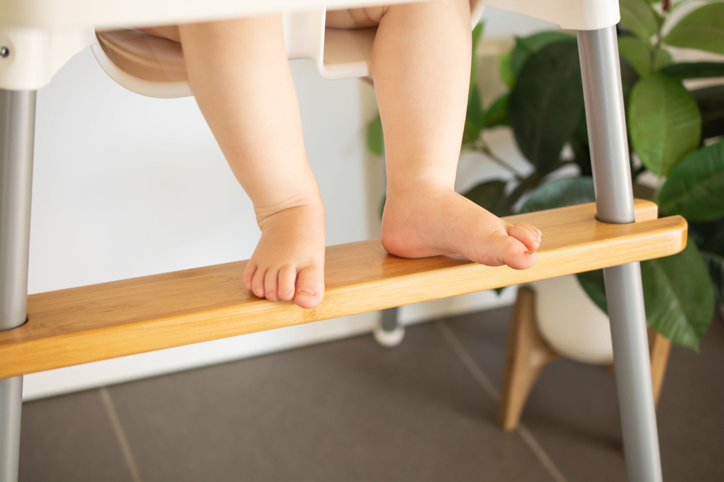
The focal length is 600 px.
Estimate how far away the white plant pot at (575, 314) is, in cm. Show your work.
Endpoints: (572, 274), (572, 359)
Actual size ≈ 14.1 cm
Size in the image = 359 − 274 = 85 px
Distance = focal length × actual size ÷ size in the image = 600 × 14.1 ÷ 85 = 99.5 cm
